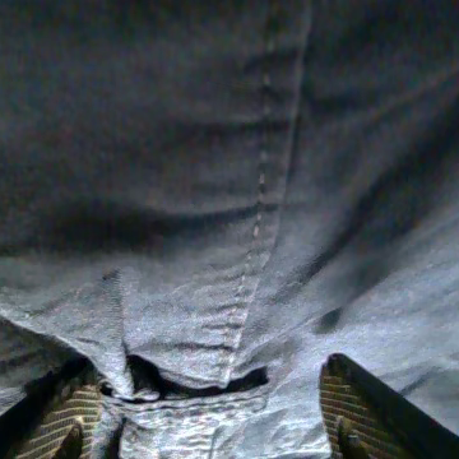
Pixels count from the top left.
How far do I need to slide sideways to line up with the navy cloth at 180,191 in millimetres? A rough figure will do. left 4 mm
